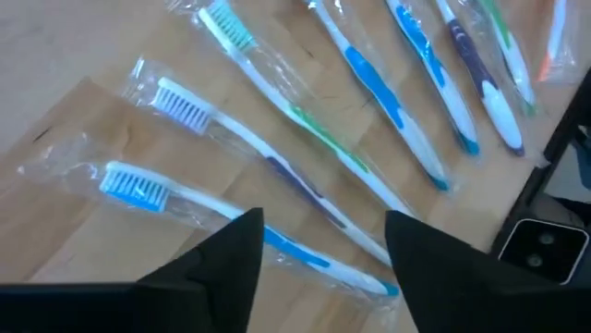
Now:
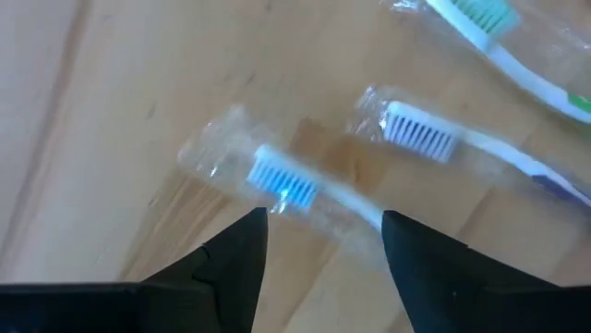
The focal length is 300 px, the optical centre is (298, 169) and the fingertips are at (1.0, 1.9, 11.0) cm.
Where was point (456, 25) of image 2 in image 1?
[217, 37]
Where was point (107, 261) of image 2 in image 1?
out of view
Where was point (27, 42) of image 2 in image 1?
out of view
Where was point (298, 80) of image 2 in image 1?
[77, 37]
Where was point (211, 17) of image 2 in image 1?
out of view
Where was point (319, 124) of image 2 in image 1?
[96, 83]
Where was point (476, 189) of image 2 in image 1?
[228, 163]
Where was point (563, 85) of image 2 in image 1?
[286, 96]
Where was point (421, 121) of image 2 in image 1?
[181, 95]
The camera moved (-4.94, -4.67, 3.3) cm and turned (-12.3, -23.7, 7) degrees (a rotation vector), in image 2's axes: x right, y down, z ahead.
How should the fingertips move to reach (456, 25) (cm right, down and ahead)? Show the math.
In image 1: (217, 37)
Lens distortion: small
With the camera's turn undone = (217, 37) rotated by (12.3, 23.7, -7) degrees = (320, -38)
Parallax in x = 320 - 456 = -136 px
Pixels from centre = 320 - 298 = 22 px
Depth = (focal length · move right - pixels from centre · move ahead) / parallax = (300 · (-4.94) - 22 · 3.3) / (-136) = (-1482 - 72.6) / (-136) = -1554.6 / (-136) = 11.4 cm
Right of the camera = (x - centre x) · depth / focal length = (456 - 298) · 11.4 / 300 = 6.0 cm
Down from the camera = (y - centre y) · depth / focal length = (25 - 169) · 11.4 / 300 = -5.5 cm
Offset = (right, down, depth) - fingertips = (6.0, -5.5, 11.4) - (1.0, 1.9, 11.0) = (5.0, -7.4, 0.4) cm
Between the fingers? no
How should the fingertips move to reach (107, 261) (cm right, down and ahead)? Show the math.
In image 1: out of view, so can't triangulate
Depth by eye ≈ 13.9 cm
Right of the camera = (x - centre x) · depth / focal length = (107 - 298) · 13.9 / 300 = -8.8 cm
Down from the camera = (y - centre y) · depth / focal length = (261 - 169) · 13.9 / 300 = 4.3 cm
Offset = (right, down, depth) - fingertips = (-8.8, 4.3, 13.9) - (1.0, 1.9, 11.0) = (-9.8, 2.4, 2.9) cm
Between the fingers? no
